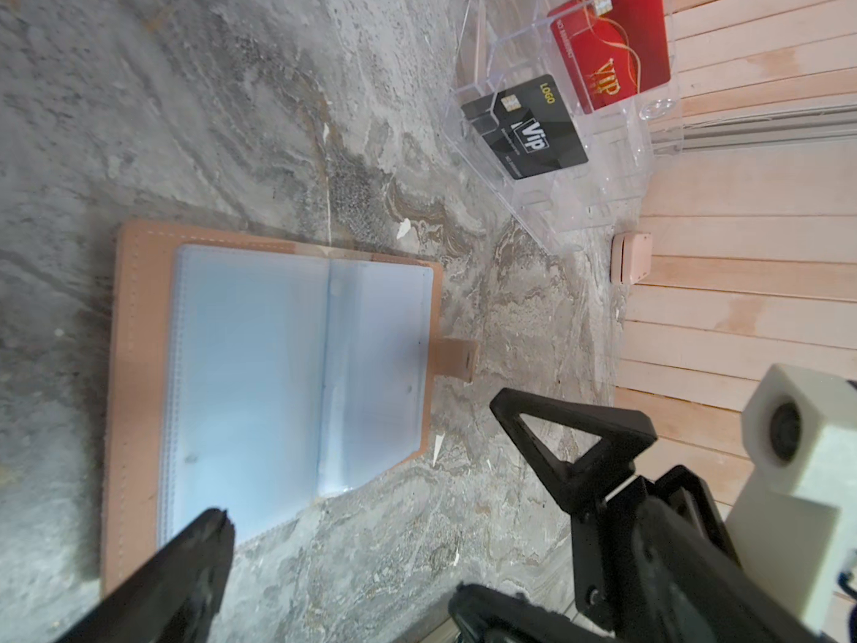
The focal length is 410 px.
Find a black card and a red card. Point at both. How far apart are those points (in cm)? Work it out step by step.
Black card: pixel (522, 119), depth ≈ 24.5 cm
Red card: pixel (611, 37), depth ≈ 23.2 cm
Difference in the image plane ≈ 6.1 cm
Depth difference = 24.5 − 23.2 = 1.3 cm
Total distance = √(difference in the image plane² + depth difference²) = √(6.1² + 1.3²) = 6.2 cm
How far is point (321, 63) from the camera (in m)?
0.163
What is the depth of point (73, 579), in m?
0.112
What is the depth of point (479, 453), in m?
0.304
